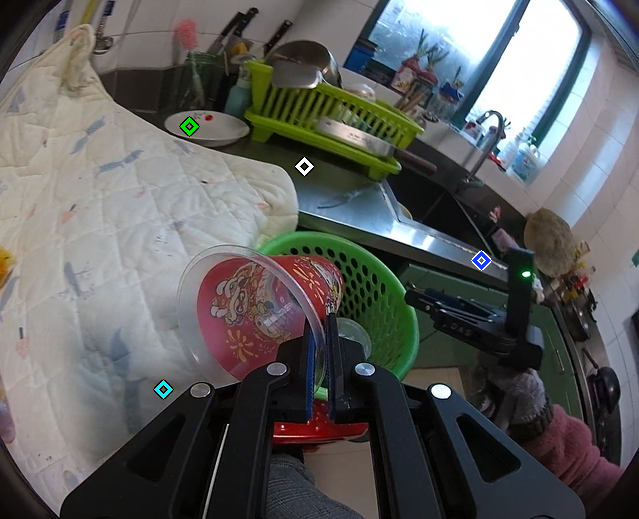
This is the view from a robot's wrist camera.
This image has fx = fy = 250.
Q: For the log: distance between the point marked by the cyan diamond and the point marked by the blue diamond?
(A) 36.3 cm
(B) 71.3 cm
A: B
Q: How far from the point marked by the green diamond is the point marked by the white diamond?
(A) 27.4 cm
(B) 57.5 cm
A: A
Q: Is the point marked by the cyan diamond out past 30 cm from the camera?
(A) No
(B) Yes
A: A
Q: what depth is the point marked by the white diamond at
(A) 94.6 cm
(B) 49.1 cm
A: B
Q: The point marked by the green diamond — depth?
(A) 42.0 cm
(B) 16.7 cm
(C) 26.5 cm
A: A
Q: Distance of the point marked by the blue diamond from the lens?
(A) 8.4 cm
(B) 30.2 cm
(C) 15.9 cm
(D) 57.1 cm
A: D
